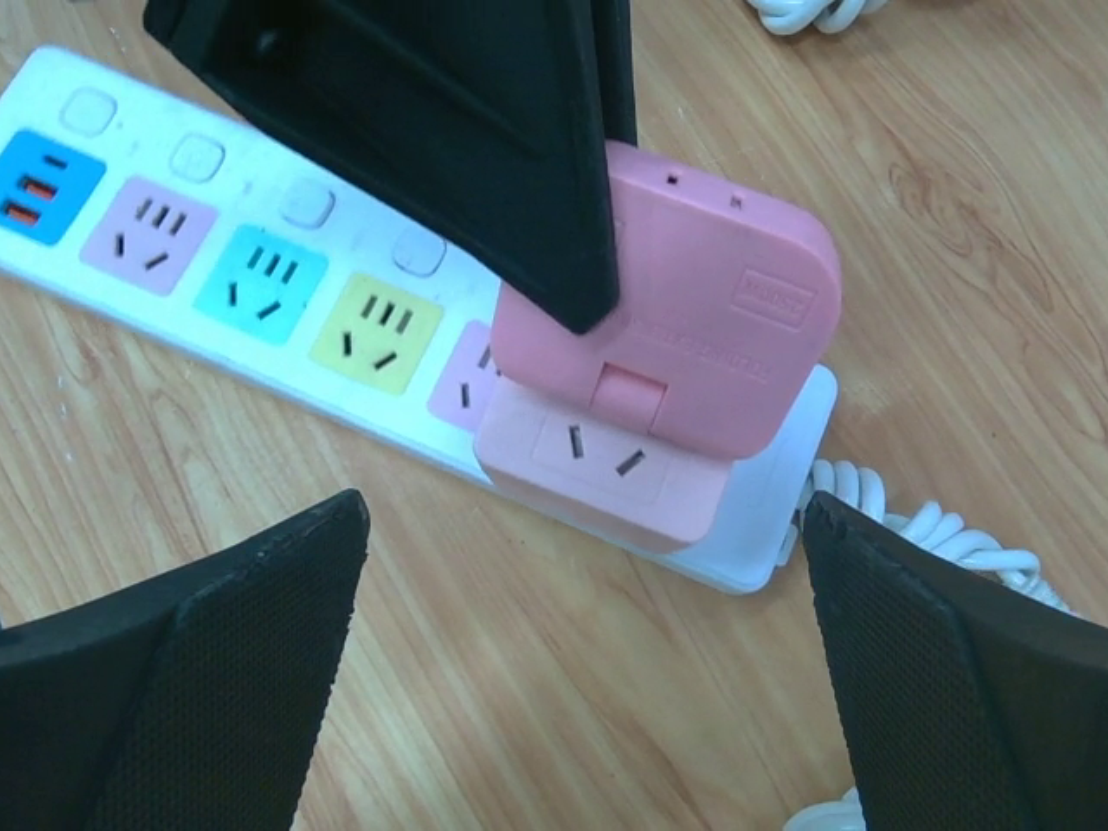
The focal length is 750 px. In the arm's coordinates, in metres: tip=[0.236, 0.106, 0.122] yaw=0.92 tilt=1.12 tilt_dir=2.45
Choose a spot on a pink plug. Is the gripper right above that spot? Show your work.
Pink plug: at (667, 390)
Going straight down, the gripper lands at: (579, 522)
Offset right in the picture ~ 0.017 m
Offset up in the picture ~ 0.024 m
Picture right, in the arm's axes = (cos(yaw), sin(yaw)) = (cos(0.92), sin(0.92)) = (0.606, 0.796)
Picture up, in the arm's axes = (-sin(yaw), cos(yaw)) = (-0.796, 0.606)
Move = offset right * picture right + offset up * picture up = 0.017 * (0.606, 0.796) + 0.024 * (-0.796, 0.606) = (-0.009, 0.028) m
Goal = tip + move = (0.236, 0.106) + (-0.009, 0.028) = (0.227, 0.134) m
Distance to move = sqrt((-0.009)**2 + 0.028**2) = 0.029 m
Lined up (within 0.02 m)? 0.029 >= 0.02, so no
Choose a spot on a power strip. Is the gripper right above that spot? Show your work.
Power strip: at (113, 191)
Going straight down, the gripper lands at: (579, 522)
Offset right in the picture ~ -0.161 m
Offset up in the picture ~ 0.119 m
Picture right, in the arm's axes = (cos(yaw), sin(yaw)) = (cos(0.92), sin(0.92)) = (0.606, 0.796)
Picture up, in the arm's axes = (-sin(yaw), cos(yaw)) = (-0.796, 0.606)
Move = offset right * picture right + offset up * picture up = -0.161 * (0.606, 0.796) + 0.119 * (-0.796, 0.606) = (-0.192, -0.056) m
Goal = tip + move = (0.236, 0.106) + (-0.192, -0.056) = (0.044, 0.050) m
Distance to move = sqrt((-0.192)**2 + (-0.056)**2) = 0.200 m
Lined up (within 0.02 m)? 0.200 >= 0.02, so no
